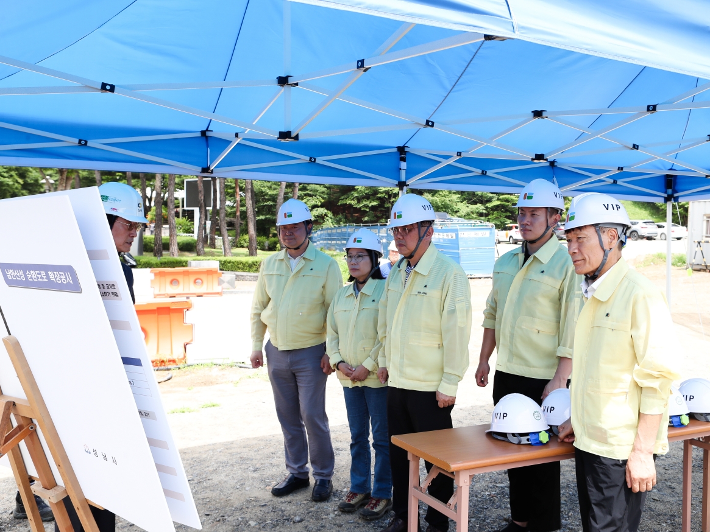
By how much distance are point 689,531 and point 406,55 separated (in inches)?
130

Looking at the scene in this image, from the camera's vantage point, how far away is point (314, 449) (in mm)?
4282

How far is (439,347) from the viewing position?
3.41 m

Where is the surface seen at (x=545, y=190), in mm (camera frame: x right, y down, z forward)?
(1147, -458, 3519)

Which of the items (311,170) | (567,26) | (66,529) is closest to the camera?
(567,26)

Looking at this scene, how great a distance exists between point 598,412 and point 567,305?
99cm

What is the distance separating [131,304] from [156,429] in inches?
15.6

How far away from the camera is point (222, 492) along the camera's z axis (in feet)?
14.7

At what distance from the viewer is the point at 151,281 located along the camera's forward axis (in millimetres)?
16277

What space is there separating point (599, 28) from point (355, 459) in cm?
329

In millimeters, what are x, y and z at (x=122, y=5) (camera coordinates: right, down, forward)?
(-1346, -1511, 3441)

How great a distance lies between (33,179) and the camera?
31519 millimetres

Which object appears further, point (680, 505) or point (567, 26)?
point (680, 505)

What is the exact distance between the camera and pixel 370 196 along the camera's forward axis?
36.9 metres

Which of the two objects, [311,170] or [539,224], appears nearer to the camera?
[539,224]

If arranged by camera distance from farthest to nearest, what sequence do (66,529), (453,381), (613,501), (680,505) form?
(680,505) > (453,381) > (613,501) > (66,529)

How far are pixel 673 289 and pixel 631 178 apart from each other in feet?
45.2

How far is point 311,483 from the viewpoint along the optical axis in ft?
15.1

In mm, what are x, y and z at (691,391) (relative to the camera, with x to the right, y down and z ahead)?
(1936, 720, 3336)

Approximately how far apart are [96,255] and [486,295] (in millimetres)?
16640

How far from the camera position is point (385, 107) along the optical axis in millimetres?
4722

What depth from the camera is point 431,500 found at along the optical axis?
2.84 metres

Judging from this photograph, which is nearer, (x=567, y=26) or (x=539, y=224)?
(x=567, y=26)
